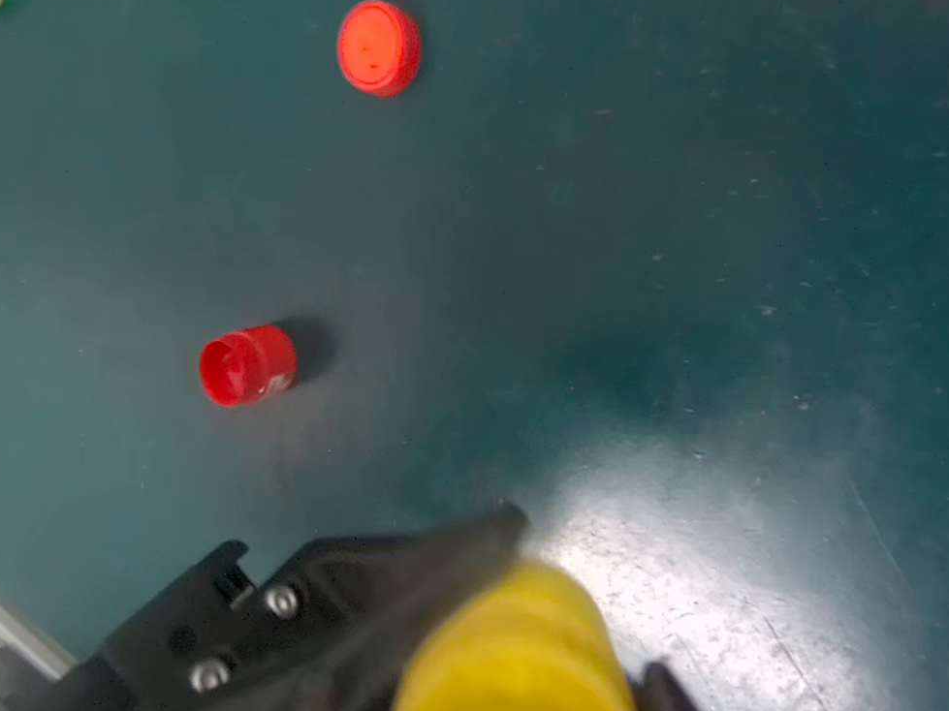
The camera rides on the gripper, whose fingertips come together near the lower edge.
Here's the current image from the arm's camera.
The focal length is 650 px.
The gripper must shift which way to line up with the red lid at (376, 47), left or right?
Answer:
Left.
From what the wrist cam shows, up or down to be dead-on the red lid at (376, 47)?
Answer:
Up.
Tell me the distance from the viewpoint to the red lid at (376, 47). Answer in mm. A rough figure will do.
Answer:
267 millimetres.
